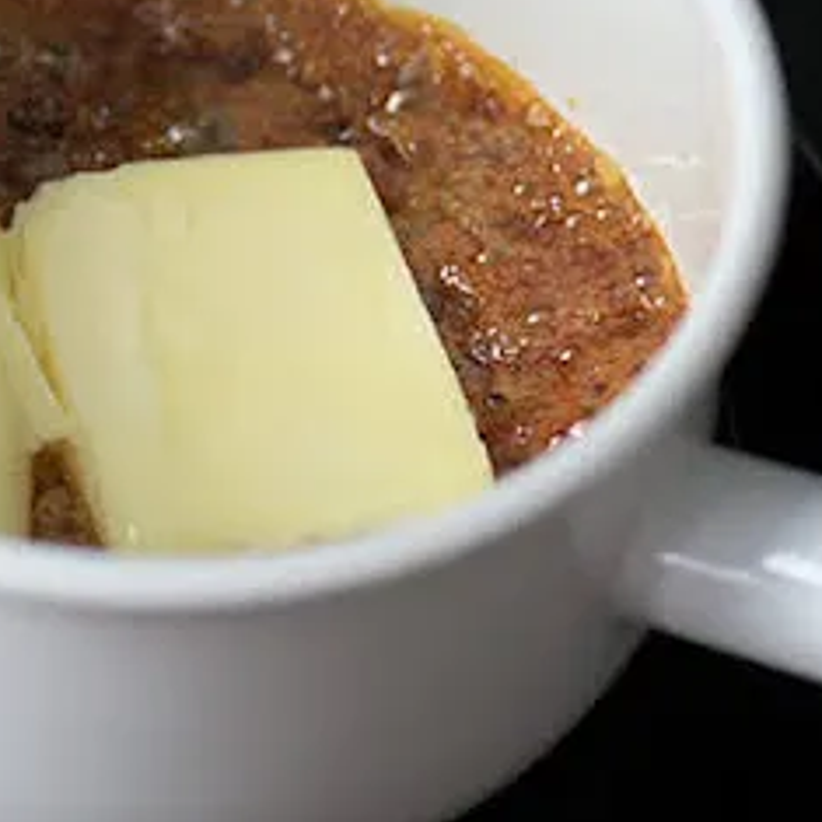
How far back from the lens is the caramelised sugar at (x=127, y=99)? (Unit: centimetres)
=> 69.4
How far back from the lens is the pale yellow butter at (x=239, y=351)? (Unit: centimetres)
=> 63.2
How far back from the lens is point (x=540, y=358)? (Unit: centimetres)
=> 65.4
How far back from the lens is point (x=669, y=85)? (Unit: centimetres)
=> 64.5
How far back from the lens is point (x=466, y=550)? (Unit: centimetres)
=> 56.4
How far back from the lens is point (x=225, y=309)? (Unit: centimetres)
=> 63.9
